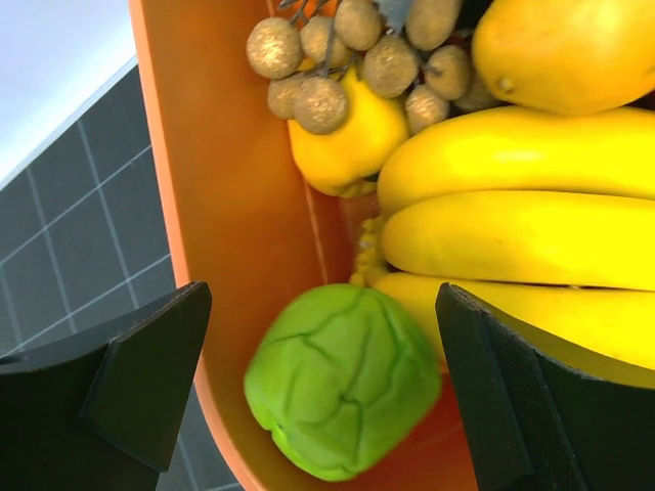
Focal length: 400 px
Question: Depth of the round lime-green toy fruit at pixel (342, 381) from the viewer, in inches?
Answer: 5.2in, roughly.

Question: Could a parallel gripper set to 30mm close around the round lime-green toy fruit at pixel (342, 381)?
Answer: no

